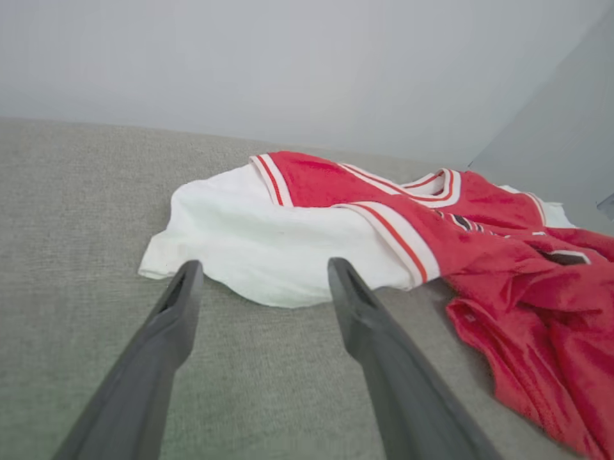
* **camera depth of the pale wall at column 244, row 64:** 0.375 m.
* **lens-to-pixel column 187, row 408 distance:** 0.142 m.
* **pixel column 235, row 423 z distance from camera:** 0.146 m.
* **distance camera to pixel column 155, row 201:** 0.222 m.
